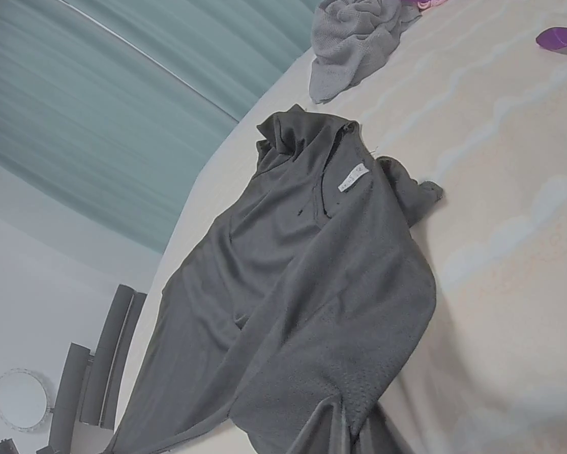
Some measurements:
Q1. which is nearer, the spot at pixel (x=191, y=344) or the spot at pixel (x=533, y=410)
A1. The spot at pixel (x=533, y=410)

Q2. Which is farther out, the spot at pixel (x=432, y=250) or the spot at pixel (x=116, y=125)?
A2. The spot at pixel (x=116, y=125)

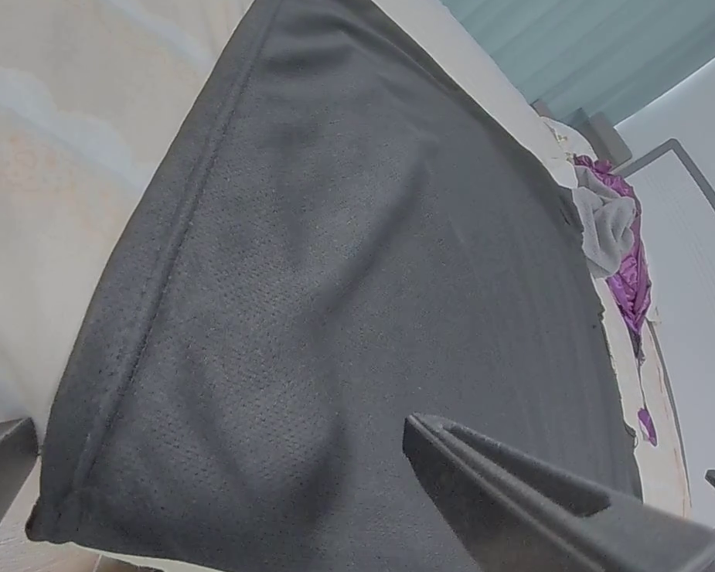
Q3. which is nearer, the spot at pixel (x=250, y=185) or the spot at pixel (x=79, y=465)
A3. The spot at pixel (x=79, y=465)

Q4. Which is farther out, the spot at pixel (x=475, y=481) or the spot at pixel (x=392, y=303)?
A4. The spot at pixel (x=392, y=303)

